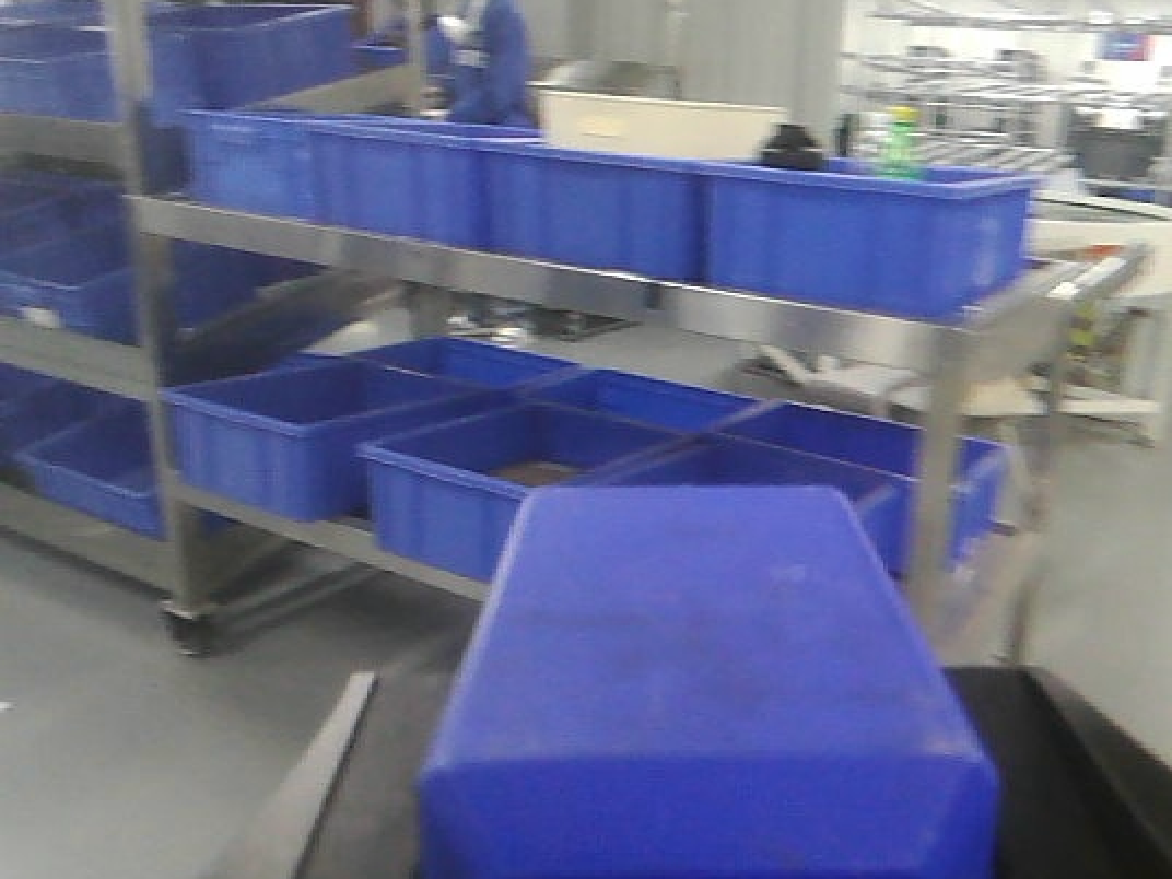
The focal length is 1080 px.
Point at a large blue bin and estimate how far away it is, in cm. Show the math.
Pixel: (707, 790)
Opposite edges: (431, 748), (982, 748)
Size in the image = 982 − 431 = 551 px
Actual size ≈ 3.8 cm
Distance = focal length × actual size / size in the image = 1080 × 3.8 / 551 = 7.4 cm
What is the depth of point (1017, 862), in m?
0.079
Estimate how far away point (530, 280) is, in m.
1.520
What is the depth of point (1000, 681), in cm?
9.8
